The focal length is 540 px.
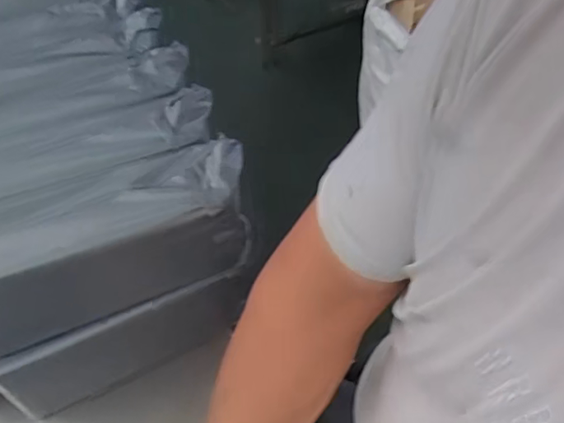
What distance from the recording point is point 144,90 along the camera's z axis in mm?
624

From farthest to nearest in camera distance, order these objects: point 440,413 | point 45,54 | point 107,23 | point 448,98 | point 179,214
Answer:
point 107,23
point 45,54
point 179,214
point 440,413
point 448,98

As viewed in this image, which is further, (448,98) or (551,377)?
(448,98)

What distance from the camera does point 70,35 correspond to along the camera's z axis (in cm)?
67.6

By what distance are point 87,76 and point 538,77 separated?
0.531 meters

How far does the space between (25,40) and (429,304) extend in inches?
24.56

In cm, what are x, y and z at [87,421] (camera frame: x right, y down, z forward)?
(-23.5, 25.4, 64.2)

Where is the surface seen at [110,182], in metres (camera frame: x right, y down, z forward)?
(-0.174, -0.030, 0.532)

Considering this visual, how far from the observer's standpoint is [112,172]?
0.542 meters

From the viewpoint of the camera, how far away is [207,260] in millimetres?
594

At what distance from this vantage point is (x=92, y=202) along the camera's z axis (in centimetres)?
51.7

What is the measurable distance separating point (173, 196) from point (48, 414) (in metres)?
0.343

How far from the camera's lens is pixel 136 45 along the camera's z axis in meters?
0.678

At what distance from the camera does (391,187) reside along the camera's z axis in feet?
1.063

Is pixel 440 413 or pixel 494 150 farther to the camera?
pixel 440 413

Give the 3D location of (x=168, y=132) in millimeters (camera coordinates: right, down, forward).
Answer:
(-124, -86, 573)

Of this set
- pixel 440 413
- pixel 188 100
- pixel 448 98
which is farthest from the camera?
pixel 188 100

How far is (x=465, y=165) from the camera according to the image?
25.9 centimetres

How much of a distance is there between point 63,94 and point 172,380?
374mm

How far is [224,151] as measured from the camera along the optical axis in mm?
538

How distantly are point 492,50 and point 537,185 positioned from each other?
64 millimetres

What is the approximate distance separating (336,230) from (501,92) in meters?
0.147

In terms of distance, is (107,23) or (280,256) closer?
(280,256)
